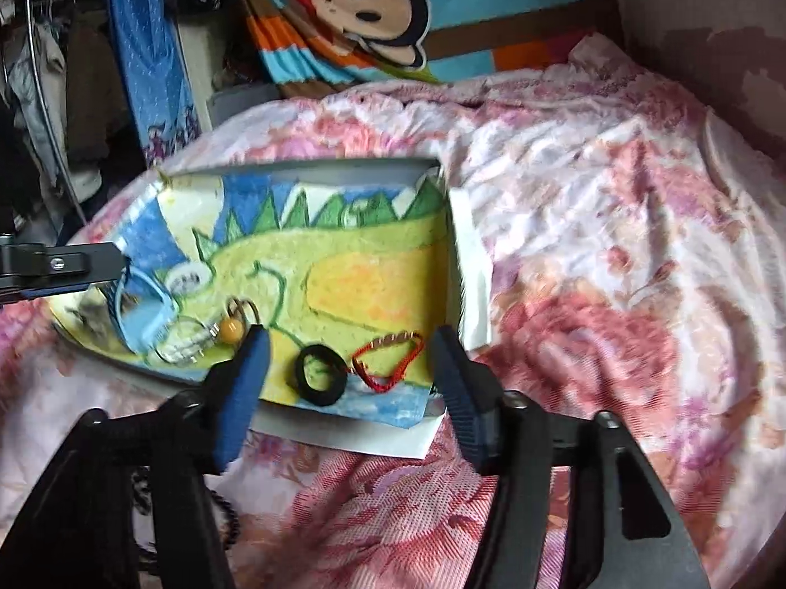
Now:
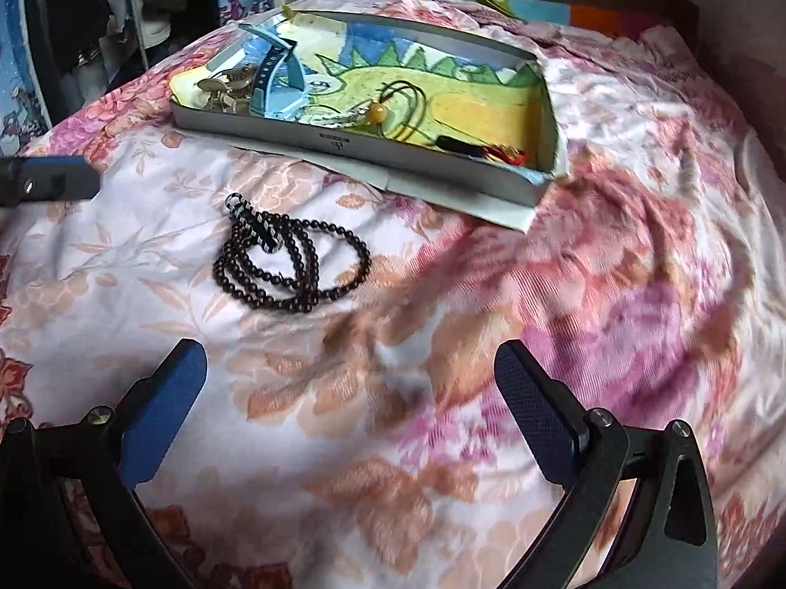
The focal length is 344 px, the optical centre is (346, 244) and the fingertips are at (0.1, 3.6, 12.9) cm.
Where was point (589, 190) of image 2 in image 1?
[518, 366]
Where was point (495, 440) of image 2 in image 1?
out of view
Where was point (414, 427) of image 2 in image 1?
out of view
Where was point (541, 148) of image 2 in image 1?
[446, 322]
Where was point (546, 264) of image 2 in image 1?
[421, 540]
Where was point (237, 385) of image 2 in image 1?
out of view
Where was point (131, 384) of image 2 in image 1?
out of view
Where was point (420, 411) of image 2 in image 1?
out of view
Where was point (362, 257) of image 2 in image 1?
[228, 517]
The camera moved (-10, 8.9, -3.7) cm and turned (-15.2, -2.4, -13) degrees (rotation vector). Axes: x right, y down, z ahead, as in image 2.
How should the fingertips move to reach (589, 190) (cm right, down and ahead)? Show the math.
Match in image 1: (518, 366)
Lens distortion: too large to triangulate
Estimated depth ~ 22.3 cm
Right of the camera ~ 19.5 cm
Down from the camera ~ -4.3 cm
From the fingertips = (right, down, depth) - fingertips = (19.5, -4.3, 22.3) - (0.1, 3.6, 12.9) = (19.4, -7.9, 9.4) cm
Between the fingers? no
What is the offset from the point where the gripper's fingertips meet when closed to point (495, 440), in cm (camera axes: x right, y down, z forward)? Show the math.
Match in image 1: out of view, so can't triangulate
Estimated depth ~ 12.6 cm
Right of the camera ~ 6.7 cm
Down from the camera ~ 8.8 cm
From the fingertips = (right, down, depth) - fingertips = (6.7, 8.8, 12.6) - (0.1, 3.6, 12.9) = (6.6, 5.2, -0.3) cm
Between the fingers? no
